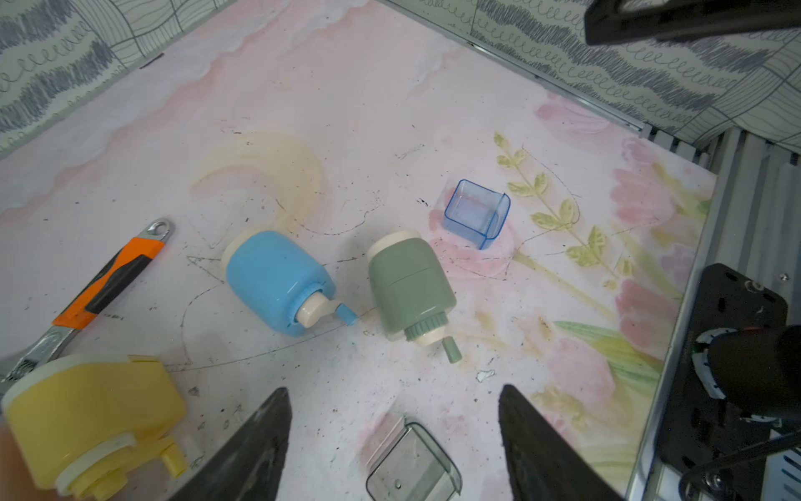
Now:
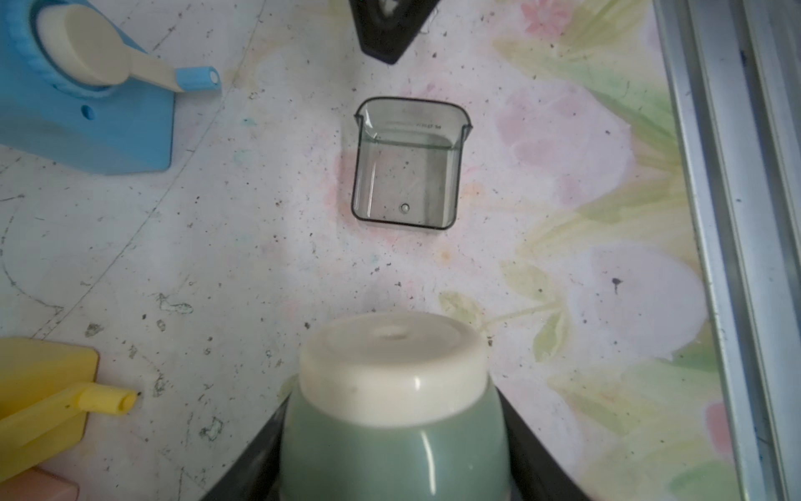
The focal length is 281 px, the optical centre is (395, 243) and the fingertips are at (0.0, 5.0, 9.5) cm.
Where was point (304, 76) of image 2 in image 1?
[400, 345]
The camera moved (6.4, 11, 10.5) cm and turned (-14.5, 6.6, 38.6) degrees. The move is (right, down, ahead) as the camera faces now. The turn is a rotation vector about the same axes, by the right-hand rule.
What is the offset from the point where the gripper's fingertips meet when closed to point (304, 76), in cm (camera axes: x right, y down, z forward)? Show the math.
Match in image 1: (400, 345)
Lens distortion: small, but non-square pixels can throw off triangulation
Estimated depth ≈ 17.2 cm
Right of the camera ≈ -5.6 cm
Down from the camera ≈ -9.6 cm
Offset = (right, down, depth) − fingertips = (-5.6, -9.6, 17.2) − (0.0, 5.0, 9.5) = (-5.6, -14.6, 7.7) cm
Between the fingers? no
